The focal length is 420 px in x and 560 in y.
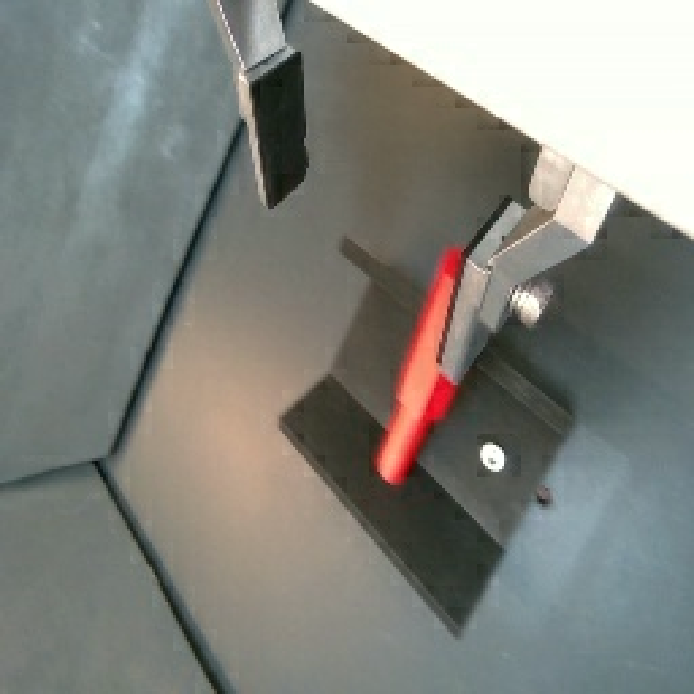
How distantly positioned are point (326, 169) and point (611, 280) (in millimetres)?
171

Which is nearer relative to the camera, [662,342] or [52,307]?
[662,342]

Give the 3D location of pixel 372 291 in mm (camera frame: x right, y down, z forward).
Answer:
(19, -24, 247)

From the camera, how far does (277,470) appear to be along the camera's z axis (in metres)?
0.28

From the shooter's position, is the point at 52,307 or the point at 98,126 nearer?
the point at 98,126

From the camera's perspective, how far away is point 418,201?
0.807 feet

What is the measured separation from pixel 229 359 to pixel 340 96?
15.6cm

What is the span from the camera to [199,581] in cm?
30.1

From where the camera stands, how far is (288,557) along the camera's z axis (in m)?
0.27

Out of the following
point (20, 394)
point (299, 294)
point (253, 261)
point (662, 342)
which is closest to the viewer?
point (662, 342)

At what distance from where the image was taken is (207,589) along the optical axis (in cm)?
29.7

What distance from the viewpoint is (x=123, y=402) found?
34.3 centimetres

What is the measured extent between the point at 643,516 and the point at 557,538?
0.04m

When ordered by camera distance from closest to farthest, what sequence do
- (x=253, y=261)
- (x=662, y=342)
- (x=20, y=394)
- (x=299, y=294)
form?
(x=662, y=342), (x=299, y=294), (x=253, y=261), (x=20, y=394)

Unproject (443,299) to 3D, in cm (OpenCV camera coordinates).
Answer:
(3.8, -1.3, 15.5)

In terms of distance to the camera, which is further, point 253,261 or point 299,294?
point 253,261

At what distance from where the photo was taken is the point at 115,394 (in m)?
0.34

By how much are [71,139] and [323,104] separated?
0.18 meters

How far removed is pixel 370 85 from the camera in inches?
10.54

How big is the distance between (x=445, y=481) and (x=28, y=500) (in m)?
0.33

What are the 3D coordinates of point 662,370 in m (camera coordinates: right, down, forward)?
(0.143, 0.008, 0.185)

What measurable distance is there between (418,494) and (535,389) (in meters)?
0.08

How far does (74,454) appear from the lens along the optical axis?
1.130 feet
